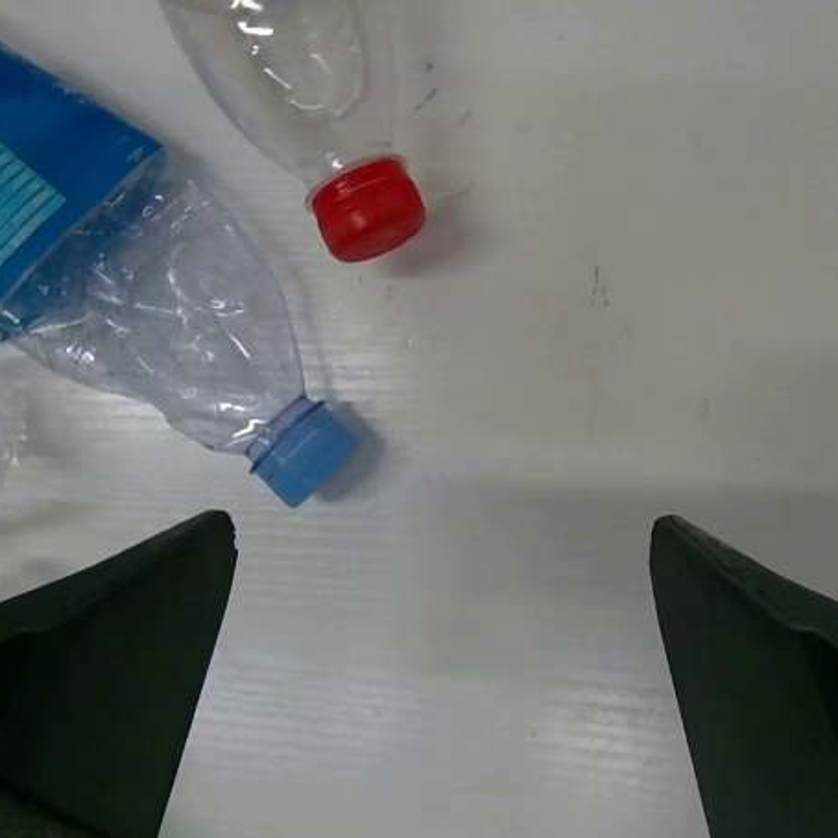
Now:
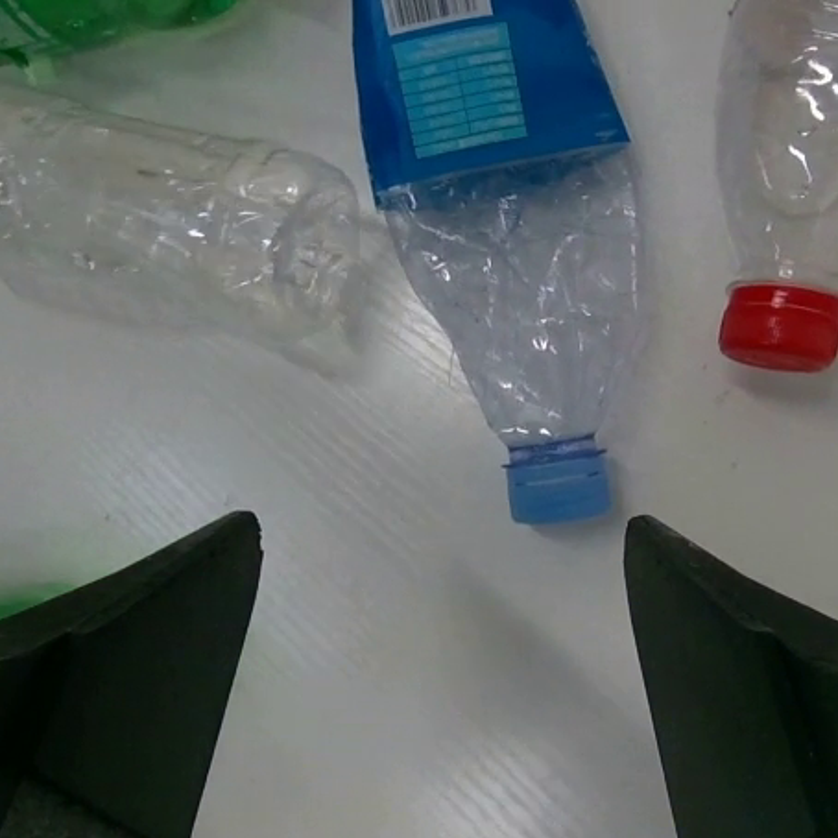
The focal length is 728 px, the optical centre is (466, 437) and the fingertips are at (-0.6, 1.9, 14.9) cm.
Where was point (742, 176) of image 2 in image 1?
[255, 117]
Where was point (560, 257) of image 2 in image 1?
[175, 276]
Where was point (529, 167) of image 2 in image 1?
[94, 223]
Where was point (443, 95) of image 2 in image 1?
out of view
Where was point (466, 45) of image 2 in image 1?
out of view
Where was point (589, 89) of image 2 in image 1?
[95, 126]
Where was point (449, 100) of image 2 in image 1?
out of view
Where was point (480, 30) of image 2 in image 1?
out of view
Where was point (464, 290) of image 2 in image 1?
[108, 358]
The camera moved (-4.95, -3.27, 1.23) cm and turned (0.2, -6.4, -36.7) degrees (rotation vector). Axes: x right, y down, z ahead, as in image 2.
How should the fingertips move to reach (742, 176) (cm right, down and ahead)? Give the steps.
Match in image 1: (255, 117)
Lens distortion: small
With the camera's turn undone = (255, 117) rotated by (-0.2, 6.4, 36.7) degrees = (563, 86)
Disparity in x = 563 - 742 = -179 px
Pixels from centre = 563 - 466 = 97 px
Depth = (focal length · move right - pixels from centre · move ahead) / disparity = (728 · (-4.95) - 97 · 1.23) / (-179) = (-3603.6 - 119.31) / (-179) = -3722.91 / (-179) = 20.8 cm
Right of the camera ≈ 8.0 cm
Down from the camera ≈ -7.6 cm
Offset = (right, down, depth) - fingertips = (8.0, -7.6, 20.8) - (-0.6, 1.9, 14.9) = (8.6, -9.5, 5.9) cm
Between the fingers? no
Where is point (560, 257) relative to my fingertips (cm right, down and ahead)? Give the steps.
Match in image 1: (175, 276)
Lens distortion: small
With the camera's turn undone = (175, 276) rotated by (-0.2, 6.4, 36.7) degrees = (407, 170)
Disparity in x = 407 - 560 = -153 px
Pixels from centre = 407 - 466 = -59 px
Depth = (focal length · move right - pixels from centre · move ahead) / disparity = (728 · (-4.95) - (-59) · 1.23) / (-153) = (-3603.6 - (-72.57)) / (-153) = -3531.03 / (-153) = 23.1 cm
Right of the camera = (x - centre x) · depth / focal length = (560 - 466) · 23.1 / 728 = 3.0 cm
Down from the camera = (y - centre y) · depth / focal length = (257 - 437) · 23.1 / 728 = -5.7 cm
Offset = (right, down, depth) - fingertips = (3.0, -5.7, 23.1) - (-0.6, 1.9, 14.9) = (3.6, -7.6, 8.2) cm
Between the fingers? no
